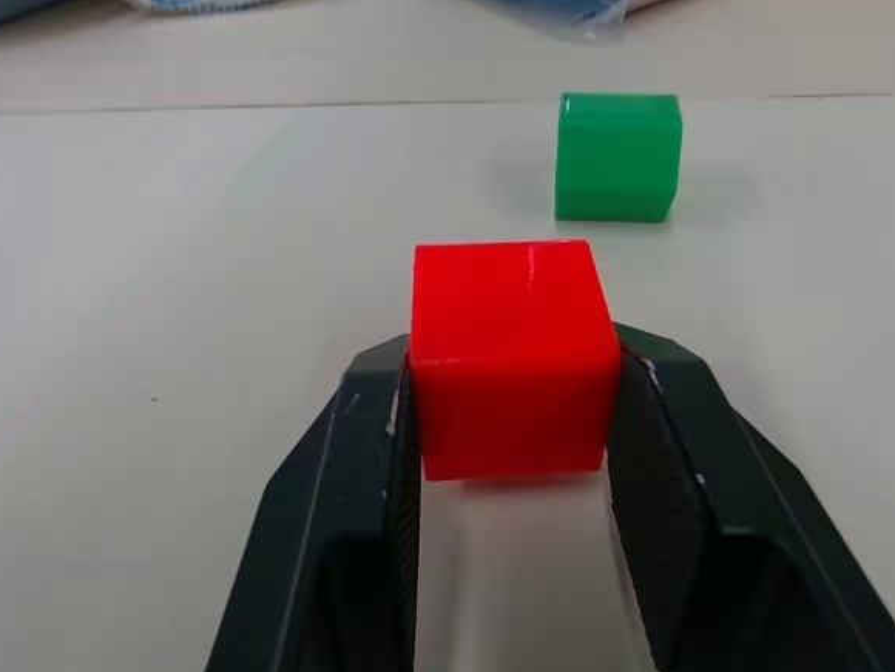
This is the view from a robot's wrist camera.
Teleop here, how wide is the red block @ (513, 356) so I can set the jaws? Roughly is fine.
27 millimetres.
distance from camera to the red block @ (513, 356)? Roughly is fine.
80 millimetres.
